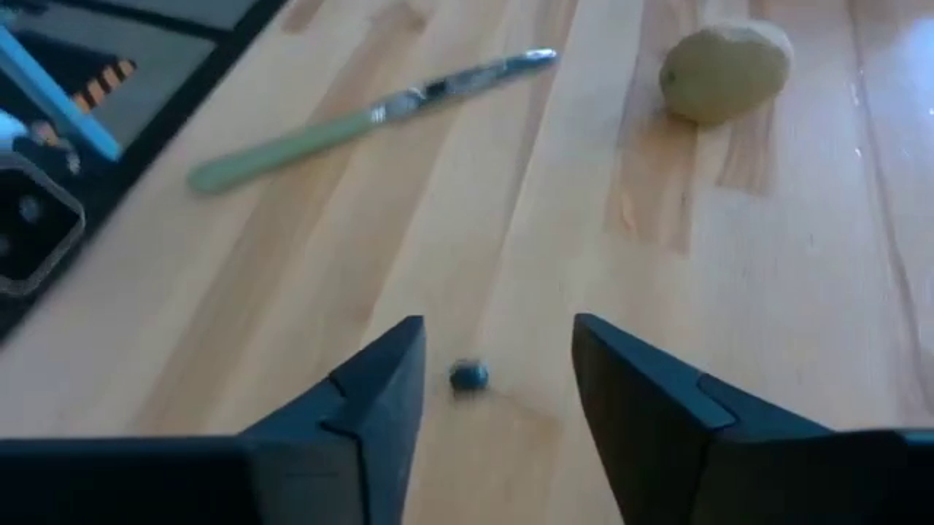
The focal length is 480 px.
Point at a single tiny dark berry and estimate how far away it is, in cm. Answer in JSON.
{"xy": [467, 375], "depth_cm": 19.3}
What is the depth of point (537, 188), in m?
0.245
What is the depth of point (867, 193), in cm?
25.1
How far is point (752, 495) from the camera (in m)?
0.051
